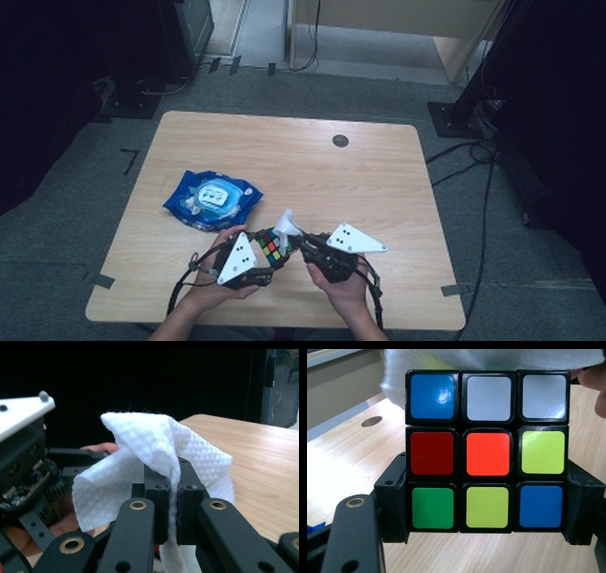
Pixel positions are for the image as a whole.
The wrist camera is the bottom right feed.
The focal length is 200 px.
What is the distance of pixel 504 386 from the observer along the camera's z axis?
7.6 centimetres

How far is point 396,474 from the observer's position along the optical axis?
0.081 meters

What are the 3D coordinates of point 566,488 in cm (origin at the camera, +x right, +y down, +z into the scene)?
(4.3, 1.1, 7.8)

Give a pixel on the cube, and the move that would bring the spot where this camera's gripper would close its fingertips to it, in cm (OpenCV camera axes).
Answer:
[487, 449], offset (0.2, -0.6, -3.3)

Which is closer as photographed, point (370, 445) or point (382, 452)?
point (382, 452)

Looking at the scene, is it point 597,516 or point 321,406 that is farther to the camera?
point 321,406

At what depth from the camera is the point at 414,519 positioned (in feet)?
0.266

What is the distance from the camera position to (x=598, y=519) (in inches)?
2.74

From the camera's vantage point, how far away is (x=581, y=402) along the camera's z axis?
1.162 ft

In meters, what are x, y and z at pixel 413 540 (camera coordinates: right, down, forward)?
(-0.043, 0.080, 0.206)

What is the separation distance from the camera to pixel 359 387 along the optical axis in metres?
1.603

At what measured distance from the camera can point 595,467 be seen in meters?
0.236

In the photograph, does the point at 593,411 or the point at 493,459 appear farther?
the point at 593,411

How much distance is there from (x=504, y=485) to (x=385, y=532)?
49 millimetres

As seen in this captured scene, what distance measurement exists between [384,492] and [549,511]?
63 mm

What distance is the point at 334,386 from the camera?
1446mm

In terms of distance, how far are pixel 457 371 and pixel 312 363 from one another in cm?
163.9

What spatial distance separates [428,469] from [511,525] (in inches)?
1.55
